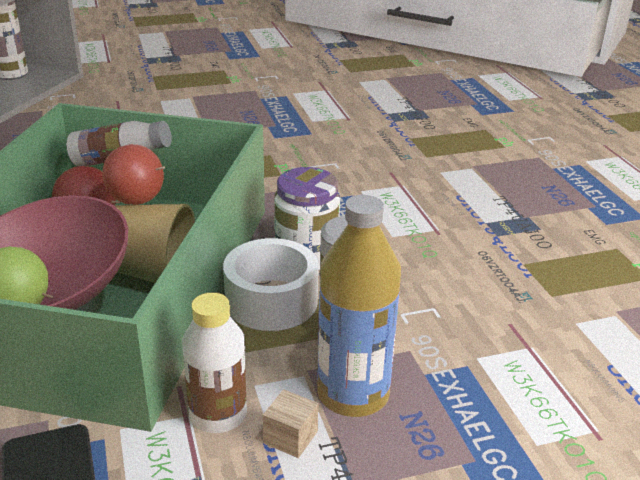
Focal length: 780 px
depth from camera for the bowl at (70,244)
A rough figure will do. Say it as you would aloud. Eighty-two centimetres.
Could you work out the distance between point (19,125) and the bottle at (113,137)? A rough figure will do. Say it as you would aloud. Thirty-seven centimetres.
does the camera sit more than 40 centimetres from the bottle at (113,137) Yes.
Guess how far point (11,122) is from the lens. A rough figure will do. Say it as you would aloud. One hundred twenty centimetres.
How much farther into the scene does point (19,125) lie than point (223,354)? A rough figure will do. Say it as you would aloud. Fifty-five centimetres.
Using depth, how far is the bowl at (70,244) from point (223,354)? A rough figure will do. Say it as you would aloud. Twenty-seven centimetres.
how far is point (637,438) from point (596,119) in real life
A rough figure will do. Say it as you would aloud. Sixty-nine centimetres.
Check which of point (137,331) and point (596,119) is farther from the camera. Point (596,119).
